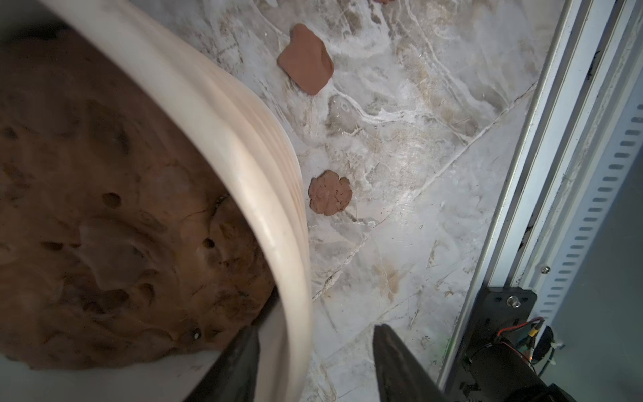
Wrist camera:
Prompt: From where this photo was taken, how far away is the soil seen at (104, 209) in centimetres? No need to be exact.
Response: 11

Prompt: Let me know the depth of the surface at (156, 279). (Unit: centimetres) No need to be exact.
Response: 12

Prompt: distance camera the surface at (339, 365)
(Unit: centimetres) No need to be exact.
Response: 31

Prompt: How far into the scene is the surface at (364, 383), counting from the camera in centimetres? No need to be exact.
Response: 32

